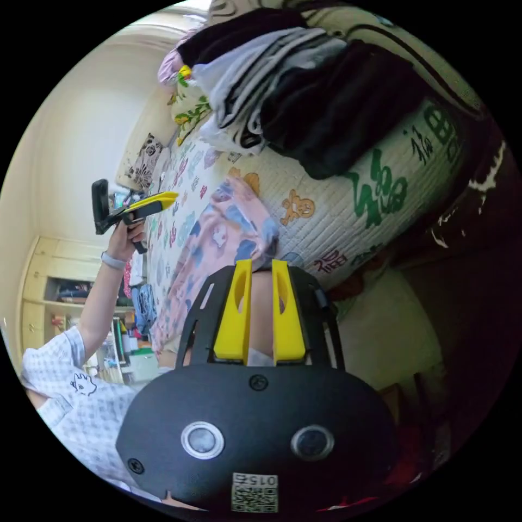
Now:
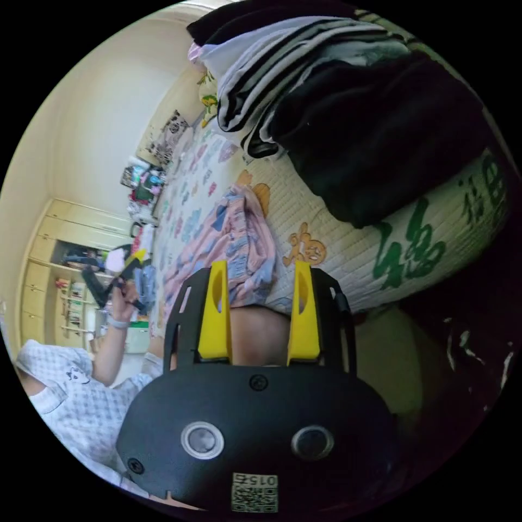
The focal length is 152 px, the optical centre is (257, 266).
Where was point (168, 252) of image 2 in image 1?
[164, 263]
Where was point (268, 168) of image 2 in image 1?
[254, 160]
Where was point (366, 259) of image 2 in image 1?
[346, 202]
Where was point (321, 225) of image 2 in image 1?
[306, 188]
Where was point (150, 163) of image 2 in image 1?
[131, 189]
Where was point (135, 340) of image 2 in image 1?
[139, 367]
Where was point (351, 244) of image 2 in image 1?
[332, 194]
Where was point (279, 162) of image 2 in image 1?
[262, 154]
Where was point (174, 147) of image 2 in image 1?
[153, 168]
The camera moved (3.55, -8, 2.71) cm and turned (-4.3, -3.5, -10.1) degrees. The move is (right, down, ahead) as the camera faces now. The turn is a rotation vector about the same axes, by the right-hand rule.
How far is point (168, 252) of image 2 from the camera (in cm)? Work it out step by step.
Same point in image 1: (164, 263)
Lens distortion: too large to triangulate
Depth ≈ 73.5 cm
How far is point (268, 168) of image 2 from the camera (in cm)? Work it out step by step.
Same point in image 1: (254, 160)
Lens distortion: too large to triangulate
Depth ≈ 28.3 cm
